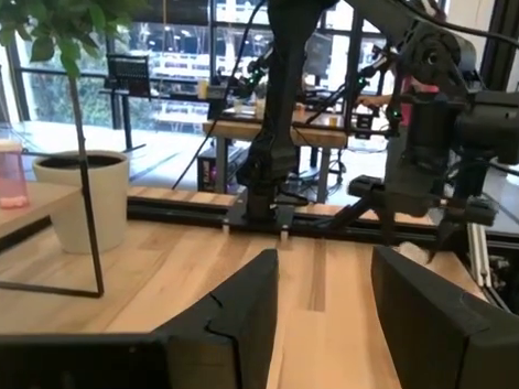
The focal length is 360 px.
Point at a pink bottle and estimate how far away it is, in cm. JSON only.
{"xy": [4, 149], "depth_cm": 31.8}
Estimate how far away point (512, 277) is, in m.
0.65
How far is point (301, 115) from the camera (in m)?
2.18
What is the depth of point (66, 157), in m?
0.56
